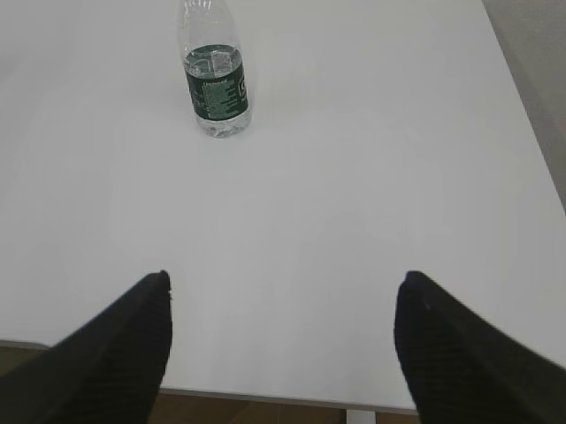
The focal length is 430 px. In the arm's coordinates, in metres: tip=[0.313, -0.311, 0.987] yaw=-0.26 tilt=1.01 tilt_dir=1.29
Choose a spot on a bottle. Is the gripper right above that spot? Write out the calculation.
Bottle: pixel (217, 79)
Spot straight below the gripper: (266, 406)
Offset right in the picture ≈ -0.052 m
Offset up in the picture ≈ 0.283 m
Picture right, in the arm's axes = (cos(yaw), sin(yaw)) = (cos(-0.26), sin(-0.26)) = (0.966, -0.257)
Picture up, in the arm's axes = (-sin(yaw), cos(yaw)) = (0.257, 0.966)
Move = offset right × picture right + offset up × picture up = -0.052 × (0.966, -0.257) + 0.283 × (0.257, 0.966) = (0.022, 0.287) m
New position = tip + move = (0.313, -0.311) + (0.022, 0.287) = (0.335, -0.024) m
Distance to move = √(0.022² + 0.287²) = 0.288 m
Lined up (within 0.02 m)? 0.288 ≥ 0.02, so no
